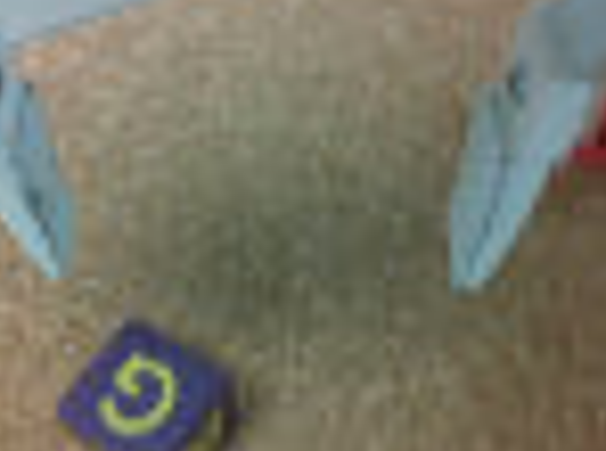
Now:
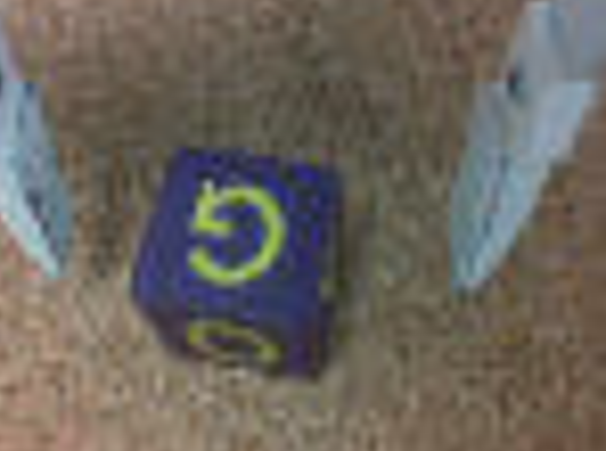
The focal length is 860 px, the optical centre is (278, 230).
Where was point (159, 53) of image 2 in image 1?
[179, 217]
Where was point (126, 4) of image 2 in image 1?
[174, 170]
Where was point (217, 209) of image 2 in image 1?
[134, 373]
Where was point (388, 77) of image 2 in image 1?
[330, 299]
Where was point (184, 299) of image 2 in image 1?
[86, 430]
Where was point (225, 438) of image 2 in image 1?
out of view
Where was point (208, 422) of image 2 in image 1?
out of view
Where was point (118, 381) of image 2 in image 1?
out of view
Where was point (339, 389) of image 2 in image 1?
out of view
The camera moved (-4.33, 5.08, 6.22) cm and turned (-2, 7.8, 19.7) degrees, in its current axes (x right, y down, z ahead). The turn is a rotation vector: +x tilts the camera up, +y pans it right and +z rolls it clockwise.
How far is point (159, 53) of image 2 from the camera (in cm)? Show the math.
Match in image 1: (179, 217)
Lens distortion: small
With the camera's turn undone = (179, 217) rotated by (2, -7.8, -19.7) degrees = (56, 242)
Parallax in y = 242 − 53 = 189 px
Pixels from centre = 242 − 230 = 12 px
Depth = (focal length × move down − pixels from centre × move ahead) ÷ parallax = (860 × 5.08 − 12 × 6.22) ÷ 189 = (4368.8 − 74.64) ÷ 189 = 4294.16 ÷ 189 = 22.7 cm
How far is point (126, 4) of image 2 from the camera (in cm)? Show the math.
Match in image 1: (174, 170)
Lens distortion: small
With the camera's turn undone = (174, 170) rotated by (2, -7.8, -19.7) degrees = (34, 198)
Parallax in y = 198 − 4 = 194 px
Pixels from centre = 198 − 230 = -32 px
Depth = (focal length × move down − pixels from centre × move ahead) ÷ parallax = (860 × 5.08 − (-32) × 6.22) ÷ 194 = (4368.8 − (-199.04)) ÷ 194 = 4567.84 ÷ 194 = 23.5 cm
